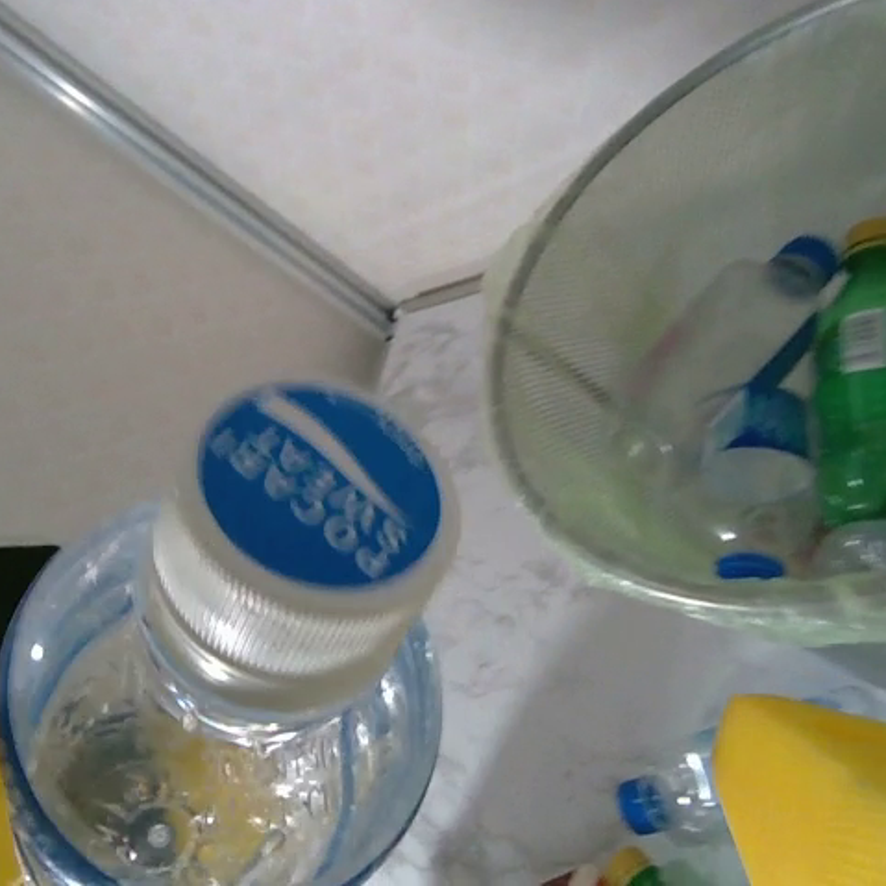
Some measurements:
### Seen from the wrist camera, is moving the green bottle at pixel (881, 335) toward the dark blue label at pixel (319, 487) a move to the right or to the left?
Left

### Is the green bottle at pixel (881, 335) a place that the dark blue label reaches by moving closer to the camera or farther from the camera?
Farther

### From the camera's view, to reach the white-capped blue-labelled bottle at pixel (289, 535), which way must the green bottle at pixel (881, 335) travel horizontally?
Left

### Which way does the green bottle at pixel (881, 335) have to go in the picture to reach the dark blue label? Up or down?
Down

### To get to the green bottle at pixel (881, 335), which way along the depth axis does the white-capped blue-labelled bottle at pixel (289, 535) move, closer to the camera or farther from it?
Farther

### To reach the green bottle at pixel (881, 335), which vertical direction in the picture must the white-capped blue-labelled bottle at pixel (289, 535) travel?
Up

